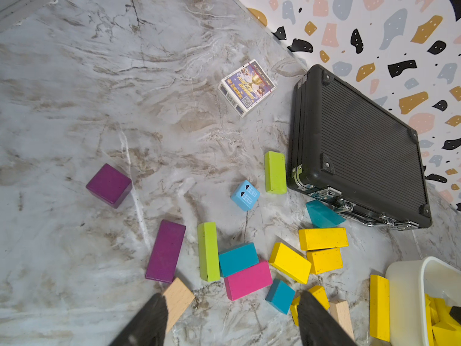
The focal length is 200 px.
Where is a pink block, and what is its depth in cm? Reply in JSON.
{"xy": [251, 280], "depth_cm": 25.4}
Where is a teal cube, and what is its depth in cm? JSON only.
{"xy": [281, 293], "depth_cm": 26.7}
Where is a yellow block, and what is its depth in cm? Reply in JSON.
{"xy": [319, 238], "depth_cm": 31.6}
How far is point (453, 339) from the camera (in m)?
0.384
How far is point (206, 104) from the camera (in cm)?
30.8
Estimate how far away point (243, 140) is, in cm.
31.9
